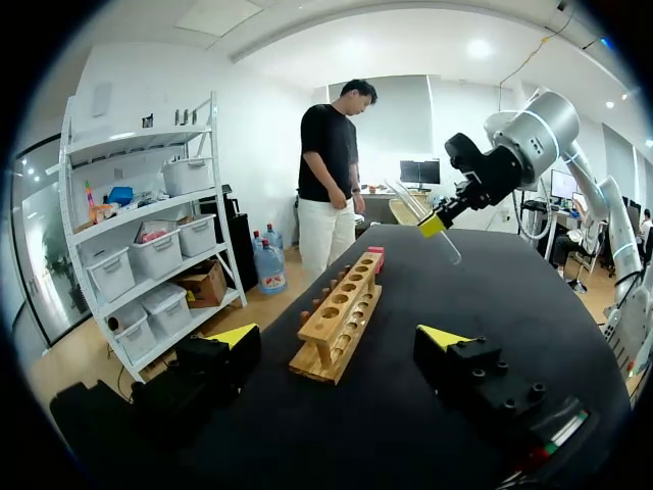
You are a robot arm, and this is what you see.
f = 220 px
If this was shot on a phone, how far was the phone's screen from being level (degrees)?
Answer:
71
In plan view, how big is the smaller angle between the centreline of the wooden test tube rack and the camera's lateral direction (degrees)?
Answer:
63
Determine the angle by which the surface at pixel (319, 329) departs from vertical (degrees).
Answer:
88
